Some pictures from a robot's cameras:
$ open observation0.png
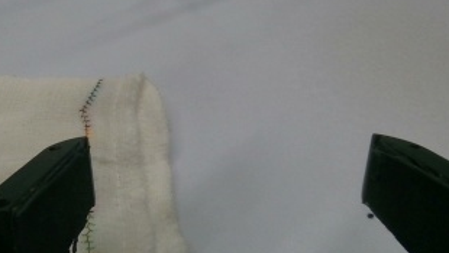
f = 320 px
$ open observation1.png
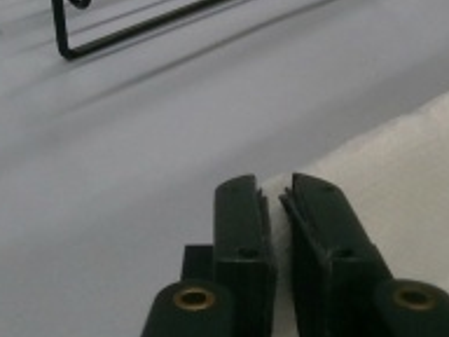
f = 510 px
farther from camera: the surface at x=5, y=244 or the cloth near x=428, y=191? the surface at x=5, y=244
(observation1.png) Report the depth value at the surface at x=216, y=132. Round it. 21 cm
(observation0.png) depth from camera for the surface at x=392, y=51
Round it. 25 cm
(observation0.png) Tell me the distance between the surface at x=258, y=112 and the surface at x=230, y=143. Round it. 3 cm
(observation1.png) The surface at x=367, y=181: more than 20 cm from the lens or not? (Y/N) N
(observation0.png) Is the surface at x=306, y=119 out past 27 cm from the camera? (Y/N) N
